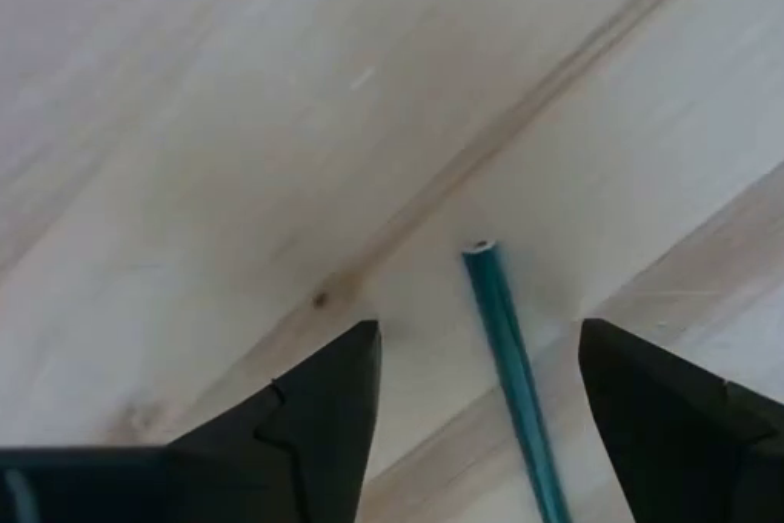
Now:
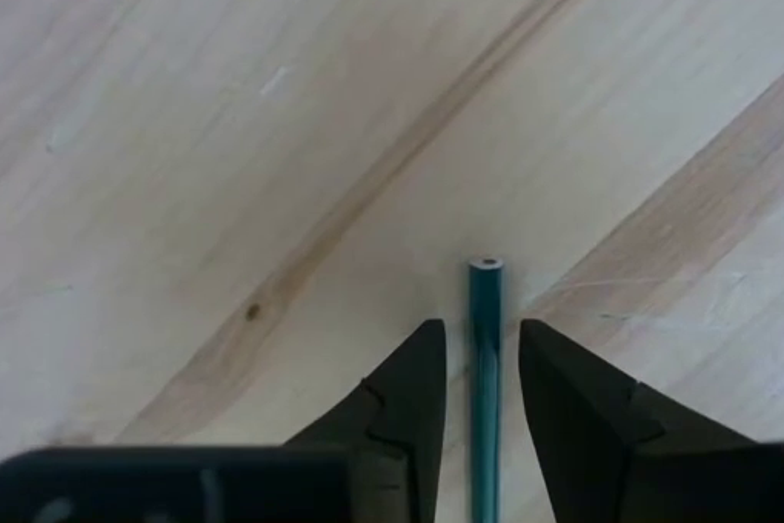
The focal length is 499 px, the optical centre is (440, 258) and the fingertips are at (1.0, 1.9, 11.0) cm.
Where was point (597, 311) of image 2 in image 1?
[655, 320]
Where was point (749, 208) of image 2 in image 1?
out of view
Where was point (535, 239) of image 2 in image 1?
[598, 247]
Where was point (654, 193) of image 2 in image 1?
[722, 207]
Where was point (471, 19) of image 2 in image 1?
[549, 35]
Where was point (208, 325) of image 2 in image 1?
[275, 312]
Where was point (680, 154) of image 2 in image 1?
[751, 172]
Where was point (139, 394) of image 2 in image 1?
[205, 374]
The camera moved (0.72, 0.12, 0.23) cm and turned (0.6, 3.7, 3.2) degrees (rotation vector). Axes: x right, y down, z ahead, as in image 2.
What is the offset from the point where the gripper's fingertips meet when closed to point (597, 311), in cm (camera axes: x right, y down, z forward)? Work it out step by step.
In image 1: (655, 320)
Lens distortion: small, but the point shifts too little to triangulate reliably
Depth by eye ≈ 12.6 cm
Right of the camera = (x - centre x) * depth / focal length = (597 - 440) * 12.6 / 499 = 4.0 cm
Down from the camera = (y - centre y) * depth / focal length = (311 - 258) * 12.6 / 499 = 1.3 cm
From the fingertips = (right, down, depth) - fingertips = (4.0, 1.3, 12.6) - (1.0, 1.9, 11.0) = (3.0, -0.6, 1.6) cm
Between the fingers? no
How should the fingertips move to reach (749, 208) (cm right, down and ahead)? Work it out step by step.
In image 1: out of view, so can't triangulate
Depth by eye ≈ 12.3 cm
Right of the camera = (x - centre x) * depth / focal length = (749 - 440) * 12.3 / 499 = 7.6 cm
Down from the camera = (y - centre y) * depth / focal length = (208 - 258) * 12.3 / 499 = -1.2 cm
From the fingertips = (right, down, depth) - fingertips = (7.6, -1.2, 12.3) - (1.0, 1.9, 11.0) = (6.6, -3.1, 1.3) cm
Between the fingers? no
